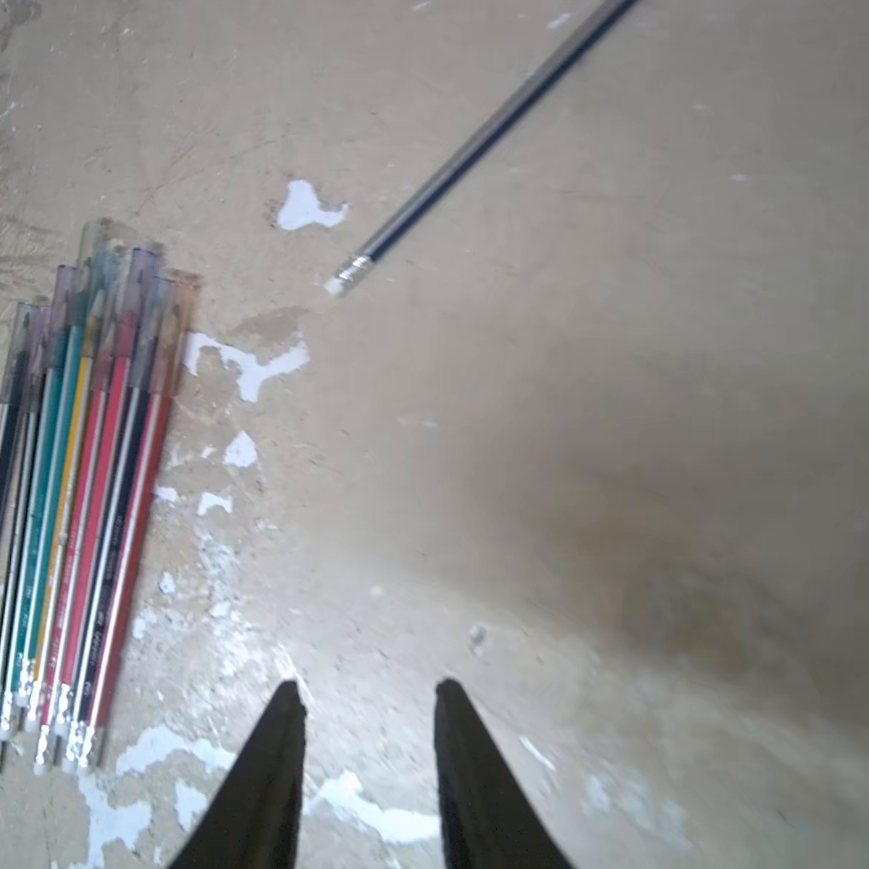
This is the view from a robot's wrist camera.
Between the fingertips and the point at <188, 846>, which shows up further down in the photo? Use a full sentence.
In the photo, the point at <188, 846> appears further down.
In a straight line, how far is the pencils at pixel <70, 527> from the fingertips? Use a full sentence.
The gap between the jaw tips and the pencils at pixel <70, 527> is about 7.0 inches.
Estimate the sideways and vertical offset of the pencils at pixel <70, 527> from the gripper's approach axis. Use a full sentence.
To center the pencils at pixel <70, 527> on the tool axis, the gripper moves 5.2 inches to the left and 1.7 inches down.
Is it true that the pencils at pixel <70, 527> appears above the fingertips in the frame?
Yes.
